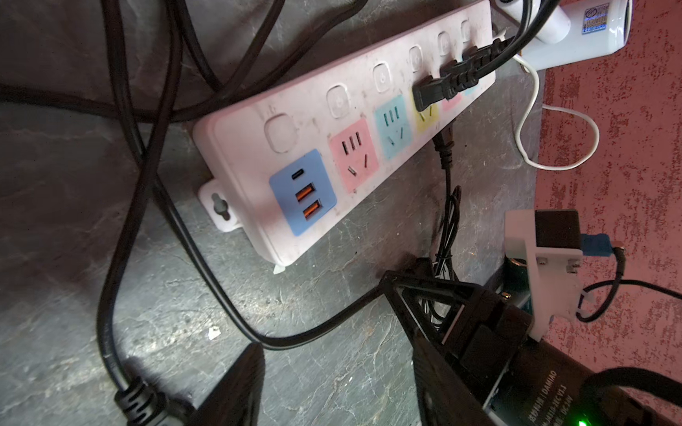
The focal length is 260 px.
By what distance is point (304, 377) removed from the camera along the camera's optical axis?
19.8cm

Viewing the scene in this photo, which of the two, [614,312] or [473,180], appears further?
[614,312]

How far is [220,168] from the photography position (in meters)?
0.114

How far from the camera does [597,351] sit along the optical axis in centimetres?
59.5

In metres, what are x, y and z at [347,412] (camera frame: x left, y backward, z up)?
(-0.006, -0.237, -0.164)

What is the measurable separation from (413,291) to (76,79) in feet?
0.760

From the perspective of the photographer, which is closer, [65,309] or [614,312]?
[65,309]

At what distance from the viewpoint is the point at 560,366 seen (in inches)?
6.29

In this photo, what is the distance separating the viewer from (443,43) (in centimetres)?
20.9

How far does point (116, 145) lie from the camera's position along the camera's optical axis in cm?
11.0

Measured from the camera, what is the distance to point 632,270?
52.6 cm

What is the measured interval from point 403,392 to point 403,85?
29.1 cm

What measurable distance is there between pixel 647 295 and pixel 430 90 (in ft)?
2.174

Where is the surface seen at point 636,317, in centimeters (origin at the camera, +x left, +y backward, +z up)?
(-58.6, -53.7, -19.3)

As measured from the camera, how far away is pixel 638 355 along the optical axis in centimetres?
54.6

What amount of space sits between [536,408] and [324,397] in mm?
142

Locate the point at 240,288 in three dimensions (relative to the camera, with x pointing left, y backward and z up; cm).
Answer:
(5.9, -15.6, -4.1)

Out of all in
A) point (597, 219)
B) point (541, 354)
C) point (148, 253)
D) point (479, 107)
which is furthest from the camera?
point (597, 219)

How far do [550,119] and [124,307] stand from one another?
0.745 metres

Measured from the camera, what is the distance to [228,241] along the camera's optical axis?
0.148 m

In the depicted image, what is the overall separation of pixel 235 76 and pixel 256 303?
0.396 feet

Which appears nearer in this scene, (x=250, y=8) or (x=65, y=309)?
(x=65, y=309)

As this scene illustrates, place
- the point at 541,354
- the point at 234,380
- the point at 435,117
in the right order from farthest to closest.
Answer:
1. the point at 435,117
2. the point at 541,354
3. the point at 234,380
